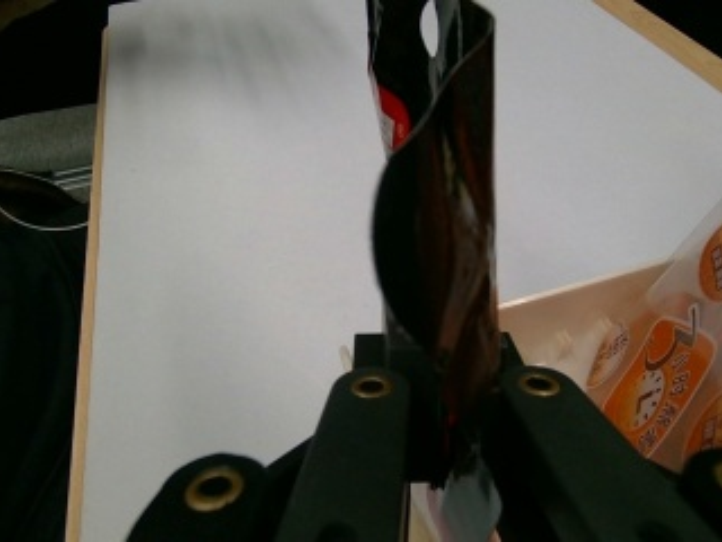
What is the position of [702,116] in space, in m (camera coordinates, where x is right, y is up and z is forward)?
(0.277, 0.125, 0.381)

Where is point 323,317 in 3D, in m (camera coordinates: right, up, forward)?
(-0.021, -0.027, 0.284)

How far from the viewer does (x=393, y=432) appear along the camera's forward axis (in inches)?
2.55

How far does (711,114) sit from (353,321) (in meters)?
0.34

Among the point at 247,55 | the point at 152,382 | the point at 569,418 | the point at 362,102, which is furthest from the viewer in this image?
the point at 247,55

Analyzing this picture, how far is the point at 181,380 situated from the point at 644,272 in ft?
0.79

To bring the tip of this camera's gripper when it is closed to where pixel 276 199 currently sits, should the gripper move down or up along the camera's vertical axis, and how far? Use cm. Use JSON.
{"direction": "up", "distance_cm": 5.7}

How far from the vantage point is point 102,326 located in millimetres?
292

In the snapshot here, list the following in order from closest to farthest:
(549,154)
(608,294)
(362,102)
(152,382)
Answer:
(608,294), (152,382), (549,154), (362,102)

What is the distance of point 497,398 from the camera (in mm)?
75

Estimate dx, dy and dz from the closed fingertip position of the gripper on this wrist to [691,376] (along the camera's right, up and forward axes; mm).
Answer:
(84, -25, 29)

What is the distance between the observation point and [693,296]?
6.42 inches

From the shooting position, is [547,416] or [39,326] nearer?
[547,416]

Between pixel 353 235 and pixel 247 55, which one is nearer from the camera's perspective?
pixel 353 235

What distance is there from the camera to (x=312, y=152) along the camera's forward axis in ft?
1.24

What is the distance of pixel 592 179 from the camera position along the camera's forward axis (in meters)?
0.34

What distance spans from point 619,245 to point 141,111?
39.5 centimetres

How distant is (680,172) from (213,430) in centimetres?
35.3

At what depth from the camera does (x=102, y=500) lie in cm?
22.9

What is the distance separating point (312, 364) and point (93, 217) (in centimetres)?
21.5

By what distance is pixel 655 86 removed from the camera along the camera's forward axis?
1.347ft

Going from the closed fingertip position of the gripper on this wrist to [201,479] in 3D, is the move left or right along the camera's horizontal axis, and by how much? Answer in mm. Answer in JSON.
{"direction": "left", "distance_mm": 33}

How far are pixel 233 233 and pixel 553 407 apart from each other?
28.8 centimetres

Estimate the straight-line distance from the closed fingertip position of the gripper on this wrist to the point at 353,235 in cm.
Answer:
21.4

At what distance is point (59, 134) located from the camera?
5.094ft

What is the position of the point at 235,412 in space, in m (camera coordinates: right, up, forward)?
(-0.063, -0.071, 0.251)

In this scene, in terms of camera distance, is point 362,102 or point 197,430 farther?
point 362,102
